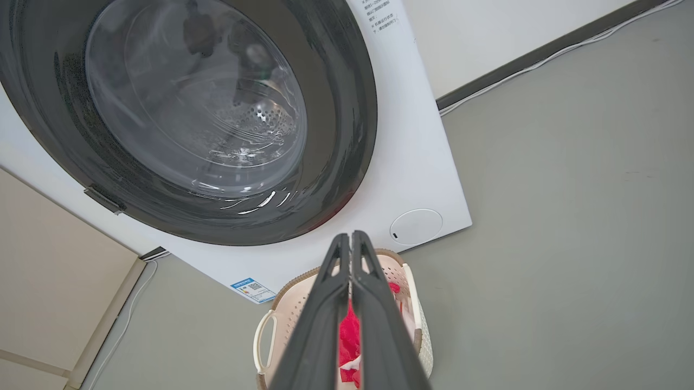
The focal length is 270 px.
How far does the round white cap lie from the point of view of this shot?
Roughly 58.5 cm.
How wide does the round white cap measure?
11.9 cm wide.
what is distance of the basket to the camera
56.6 cm from the camera.
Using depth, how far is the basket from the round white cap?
I get 33.2 cm.
